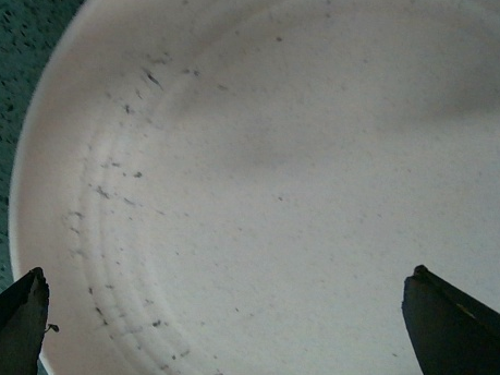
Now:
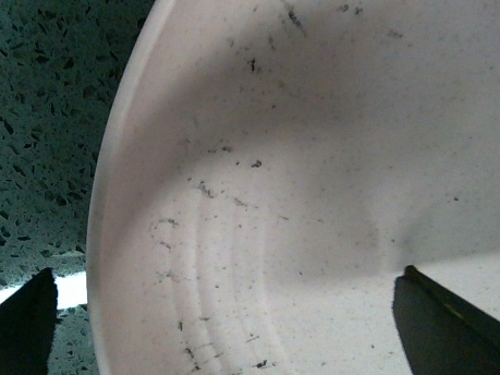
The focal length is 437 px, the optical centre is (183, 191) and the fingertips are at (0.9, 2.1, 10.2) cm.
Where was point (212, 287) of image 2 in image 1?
[114, 263]
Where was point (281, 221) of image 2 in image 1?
[159, 215]
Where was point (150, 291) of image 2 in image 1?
[64, 263]
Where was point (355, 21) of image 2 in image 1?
[195, 79]
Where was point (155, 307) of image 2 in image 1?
[69, 275]
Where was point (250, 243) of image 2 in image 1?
[139, 231]
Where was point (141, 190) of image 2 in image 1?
[52, 190]
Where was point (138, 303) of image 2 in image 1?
[54, 270]
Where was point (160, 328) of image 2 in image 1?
[74, 291]
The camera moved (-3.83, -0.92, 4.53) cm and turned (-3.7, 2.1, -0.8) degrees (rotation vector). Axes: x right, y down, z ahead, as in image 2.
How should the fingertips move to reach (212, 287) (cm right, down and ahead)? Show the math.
Same point in image 1: (114, 263)
Lens distortion: small
Corrected for the turn = (114, 263) rotated by (3.7, -2.1, 0.8) degrees = (97, 234)
Shift in x = 97 - 212 = -115 px
Pixels from centre = 97 - 183 = -86 px
Depth = (focal length × move right - pixels from centre × move ahead) / shift = (437 × (-3.83) - (-86) × 4.53) / (-115) = (-1673.71 - (-389.58)) / (-115) = -1284.13 / (-115) = 11.2 cm
Right of the camera = (x - centre x) × depth / focal length = (212 - 183) × 11.2 / 437 = 0.7 cm
Down from the camera = (y - centre y) × depth / focal length = (287 - 191) × 11.2 / 437 = 2.5 cm
From the fingertips = (right, down, depth) - fingertips = (0.7, 2.5, 11.2) - (0.9, 2.1, 10.2) = (-0.2, 0.4, 1.0) cm
Between the fingers? maybe
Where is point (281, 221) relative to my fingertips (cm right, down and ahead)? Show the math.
Same point in image 1: (159, 215)
Lens distortion: small
Corrected for the turn = (159, 215) rotated by (3.7, -2.1, 0.8) degrees = (143, 186)
Shift in x = 143 - 281 = -138 px
Pixels from centre = 143 - 183 = -40 px
Depth = (focal length × move right - pixels from centre × move ahead) / shift = (437 × (-3.83) - (-40) × 4.53) / (-138) = (-1673.71 - (-181.2)) / (-138) = -1492.51 / (-138) = 10.8 cm
Right of the camera = (x - centre x) × depth / focal length = (281 - 183) × 10.8 / 437 = 2.4 cm
Down from the camera = (y - centre y) × depth / focal length = (221 - 191) × 10.8 / 437 = 0.7 cm
From the fingertips = (right, down, depth) - fingertips = (2.4, 0.7, 10.8) - (0.9, 2.1, 10.2) = (1.5, -1.4, 0.6) cm
Between the fingers? maybe
